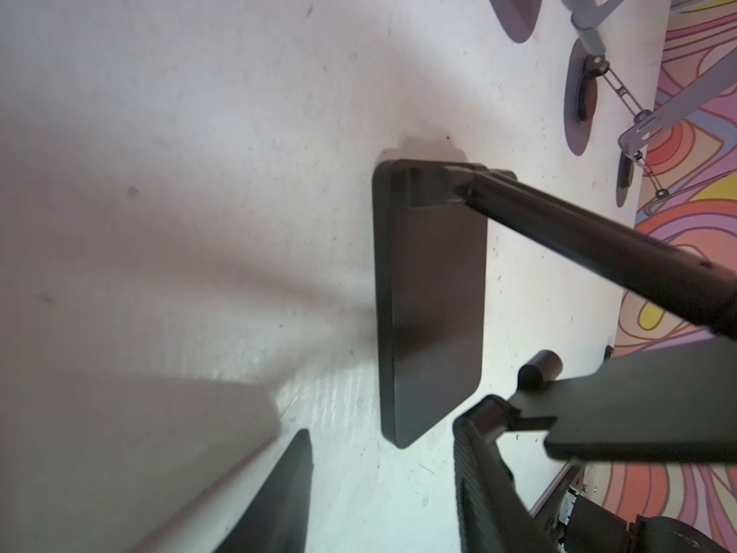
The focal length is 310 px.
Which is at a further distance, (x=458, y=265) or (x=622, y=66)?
(x=622, y=66)

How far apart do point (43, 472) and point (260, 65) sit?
0.320ft

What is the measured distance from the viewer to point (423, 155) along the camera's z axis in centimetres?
13.0

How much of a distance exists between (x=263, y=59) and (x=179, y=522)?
11.6cm

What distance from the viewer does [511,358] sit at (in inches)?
8.93

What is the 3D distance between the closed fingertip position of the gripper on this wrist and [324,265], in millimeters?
56

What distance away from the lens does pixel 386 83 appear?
0.110 m

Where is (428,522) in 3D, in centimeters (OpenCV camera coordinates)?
(3.4, 12.9, 17.5)

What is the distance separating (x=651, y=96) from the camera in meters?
0.497

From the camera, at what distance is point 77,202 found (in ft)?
0.199

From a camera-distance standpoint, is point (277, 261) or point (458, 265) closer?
point (277, 261)

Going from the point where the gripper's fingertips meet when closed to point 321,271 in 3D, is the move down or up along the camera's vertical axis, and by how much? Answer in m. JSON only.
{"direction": "up", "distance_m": 0.051}

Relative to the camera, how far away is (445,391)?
0.510ft

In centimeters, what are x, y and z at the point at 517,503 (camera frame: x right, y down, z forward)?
(3.2, 4.6, 6.6)

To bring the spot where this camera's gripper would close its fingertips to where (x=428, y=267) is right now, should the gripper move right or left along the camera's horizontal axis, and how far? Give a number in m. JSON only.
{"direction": "right", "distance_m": 0.024}

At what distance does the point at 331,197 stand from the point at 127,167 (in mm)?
53

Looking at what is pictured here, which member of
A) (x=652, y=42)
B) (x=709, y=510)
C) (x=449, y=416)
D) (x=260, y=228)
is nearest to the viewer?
(x=260, y=228)

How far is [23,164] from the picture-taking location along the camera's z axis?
2.17 inches

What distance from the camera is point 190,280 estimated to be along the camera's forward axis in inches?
3.03

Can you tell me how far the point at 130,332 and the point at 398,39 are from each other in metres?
0.120

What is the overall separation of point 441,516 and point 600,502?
64.5cm

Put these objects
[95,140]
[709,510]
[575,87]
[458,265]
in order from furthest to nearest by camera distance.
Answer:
[709,510] > [575,87] > [458,265] > [95,140]

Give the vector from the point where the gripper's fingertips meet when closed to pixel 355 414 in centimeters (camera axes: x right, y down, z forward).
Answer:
(-0.6, 0.2, 2.7)

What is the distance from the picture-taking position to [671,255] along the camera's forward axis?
0.080 metres

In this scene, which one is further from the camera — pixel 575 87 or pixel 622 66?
pixel 622 66

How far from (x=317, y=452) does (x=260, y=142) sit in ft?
0.322

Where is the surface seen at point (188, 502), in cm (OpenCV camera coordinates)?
(-4.8, 5.6, 8.4)
